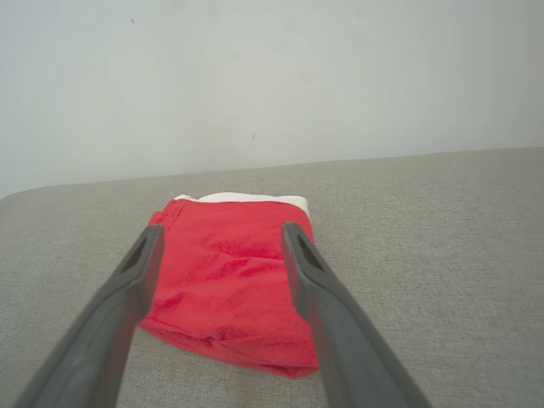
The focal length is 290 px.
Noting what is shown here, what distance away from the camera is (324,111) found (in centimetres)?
56.3

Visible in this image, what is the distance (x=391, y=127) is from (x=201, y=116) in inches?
14.15

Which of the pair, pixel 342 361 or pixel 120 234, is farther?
pixel 120 234

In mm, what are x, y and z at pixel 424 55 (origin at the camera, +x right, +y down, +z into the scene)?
(238, -234, 503)

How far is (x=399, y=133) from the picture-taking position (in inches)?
22.39

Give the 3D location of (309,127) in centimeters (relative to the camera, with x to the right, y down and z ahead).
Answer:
(7.0, -14.5, 58.1)

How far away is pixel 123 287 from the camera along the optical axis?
2.92 inches

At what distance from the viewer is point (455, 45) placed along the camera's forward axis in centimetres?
49.1

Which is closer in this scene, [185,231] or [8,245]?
[185,231]

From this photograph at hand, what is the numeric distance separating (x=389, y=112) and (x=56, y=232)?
570mm

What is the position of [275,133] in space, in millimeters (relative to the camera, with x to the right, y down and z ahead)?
(6, -139, 593)

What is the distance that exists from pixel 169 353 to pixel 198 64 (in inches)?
19.85

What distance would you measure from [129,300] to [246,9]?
543 mm

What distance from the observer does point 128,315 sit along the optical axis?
0.234ft

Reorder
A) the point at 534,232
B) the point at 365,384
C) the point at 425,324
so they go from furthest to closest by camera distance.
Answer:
the point at 534,232 > the point at 425,324 > the point at 365,384

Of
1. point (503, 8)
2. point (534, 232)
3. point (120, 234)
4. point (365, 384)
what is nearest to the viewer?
point (365, 384)

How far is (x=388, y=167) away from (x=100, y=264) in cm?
37.2

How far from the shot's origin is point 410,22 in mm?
483

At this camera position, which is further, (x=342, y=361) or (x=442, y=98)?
(x=442, y=98)

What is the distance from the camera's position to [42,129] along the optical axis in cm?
64.4

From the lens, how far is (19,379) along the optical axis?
0.665 ft

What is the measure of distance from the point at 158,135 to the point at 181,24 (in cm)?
21.6

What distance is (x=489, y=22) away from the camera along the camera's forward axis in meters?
0.473
